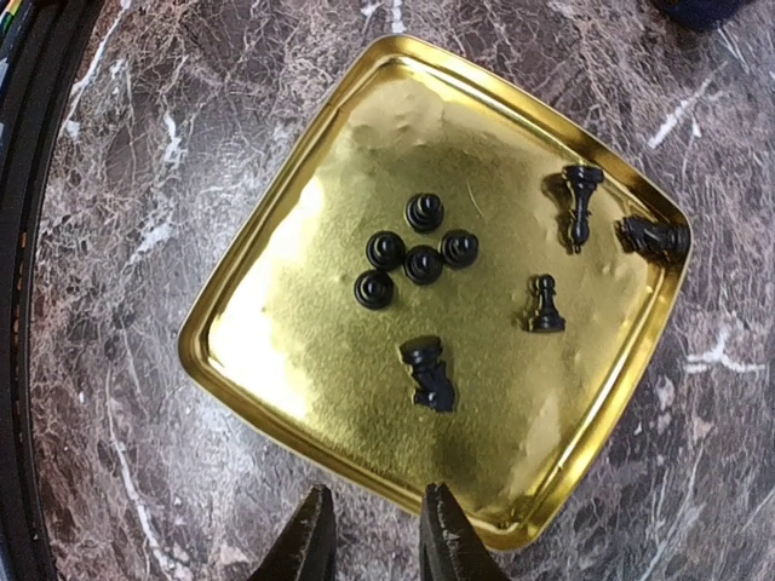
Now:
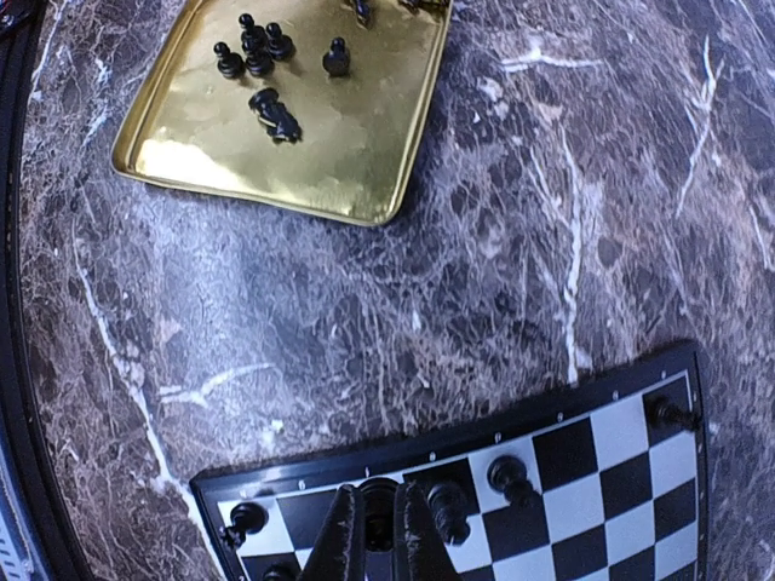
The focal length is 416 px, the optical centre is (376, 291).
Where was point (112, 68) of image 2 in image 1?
[188, 146]
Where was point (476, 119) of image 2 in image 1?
[637, 430]
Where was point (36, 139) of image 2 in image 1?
[63, 207]
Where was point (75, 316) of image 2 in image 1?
[106, 486]
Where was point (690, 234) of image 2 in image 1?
[743, 545]
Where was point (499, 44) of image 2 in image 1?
[694, 330]
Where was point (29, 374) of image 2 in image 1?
[38, 503]
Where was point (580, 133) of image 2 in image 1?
[712, 454]
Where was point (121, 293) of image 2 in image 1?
[172, 496]
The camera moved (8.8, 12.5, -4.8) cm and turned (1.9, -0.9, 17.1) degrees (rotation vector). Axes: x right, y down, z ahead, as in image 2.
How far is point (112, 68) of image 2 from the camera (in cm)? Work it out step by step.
In image 1: (188, 146)
Lens distortion: too large to triangulate
Depth by eye ≈ 22.5 cm
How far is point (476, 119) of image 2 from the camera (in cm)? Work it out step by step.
In image 1: (637, 430)
Lens distortion: too large to triangulate
Depth by eye ≈ 20.9 cm
